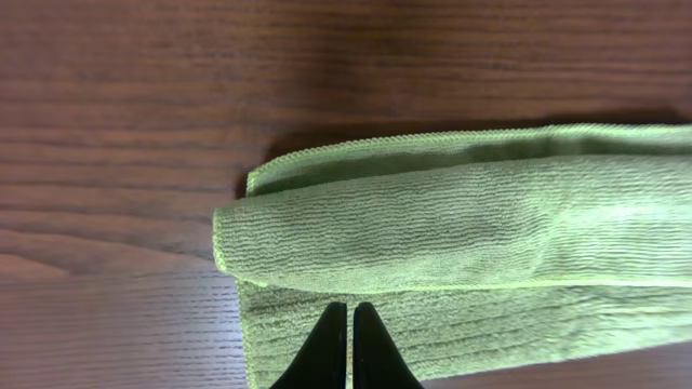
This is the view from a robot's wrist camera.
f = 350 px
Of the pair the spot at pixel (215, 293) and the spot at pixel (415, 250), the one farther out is the spot at pixel (215, 293).
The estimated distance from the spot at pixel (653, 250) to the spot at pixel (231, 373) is 22 cm.
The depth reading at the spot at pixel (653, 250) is 17 cm.
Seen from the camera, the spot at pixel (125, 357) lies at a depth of 18 cm.
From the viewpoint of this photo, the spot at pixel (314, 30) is 17 cm away.
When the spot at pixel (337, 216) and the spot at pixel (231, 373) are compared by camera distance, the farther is the spot at pixel (231, 373).
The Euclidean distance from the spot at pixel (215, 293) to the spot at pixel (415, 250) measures 11 cm.
